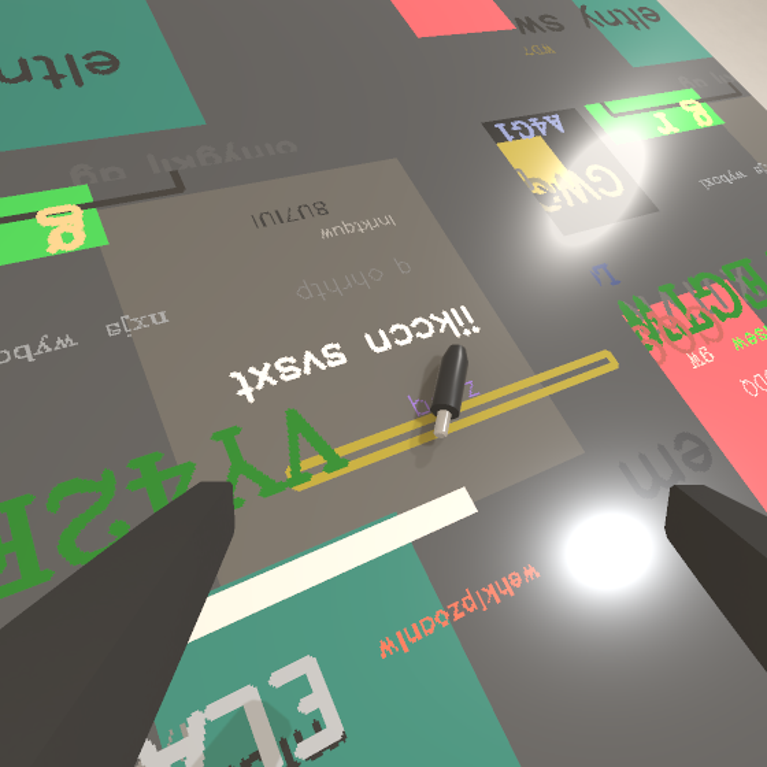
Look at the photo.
How far are the fingers' ends from the plug at column 449, row 388? A rough figure will do.
Answer: 12 centimeters
To aim at point column 125, row 219, where should the TCP go, across and up or down? A rough figure will do.
Answer: Left: 13 centimeters / up: 6 centimeters
Horizontal alignment with point column 643, row 184 requires moving which way, left or right?
Answer: Right
How far would the fingers have to move in a straight line to touch point column 154, row 510? A rough figure will do.
Answer: 12 centimeters
How far past the fingertips, in the pointing direction, is point column 643, row 184? A rough figure will do.
Answer: 26 centimeters
How much farther forward along the gripper's pointing direction is point column 125, row 219 than the fingertips? A rough figure will do.
Answer: 15 centimeters
How far do you have to raise or lower the gripper, in its own frame, to point straight at point column 643, row 184? A rough figure will do.
Answer: Up: 8 centimeters
